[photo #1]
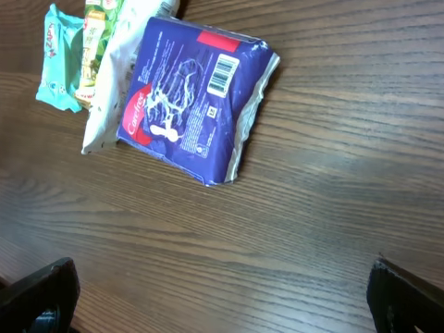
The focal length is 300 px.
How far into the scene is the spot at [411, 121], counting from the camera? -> roughly 0.235 m
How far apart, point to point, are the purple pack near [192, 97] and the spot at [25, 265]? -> roughly 0.444 m
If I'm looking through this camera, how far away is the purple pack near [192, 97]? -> roughly 0.258 m
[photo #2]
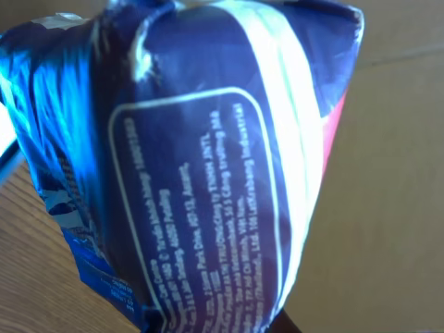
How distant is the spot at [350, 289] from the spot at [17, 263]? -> roughly 0.486 m
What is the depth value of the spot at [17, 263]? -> roughly 0.247 m
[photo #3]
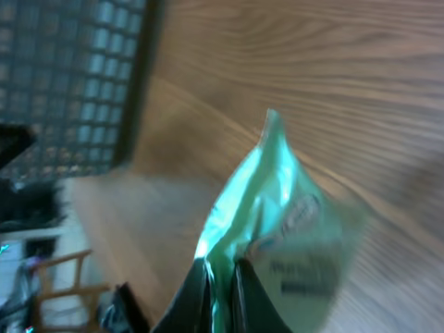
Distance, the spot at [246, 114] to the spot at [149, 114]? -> roughly 0.231 m
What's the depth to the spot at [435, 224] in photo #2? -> roughly 0.422 m
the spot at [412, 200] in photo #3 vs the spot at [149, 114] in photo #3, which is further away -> the spot at [149, 114] in photo #3
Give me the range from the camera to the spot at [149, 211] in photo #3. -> roughly 0.501 m
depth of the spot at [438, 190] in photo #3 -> roughly 0.205 m
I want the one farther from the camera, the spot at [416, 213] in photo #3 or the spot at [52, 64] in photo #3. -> the spot at [52, 64] in photo #3
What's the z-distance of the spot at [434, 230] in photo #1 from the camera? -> roughly 0.232 m
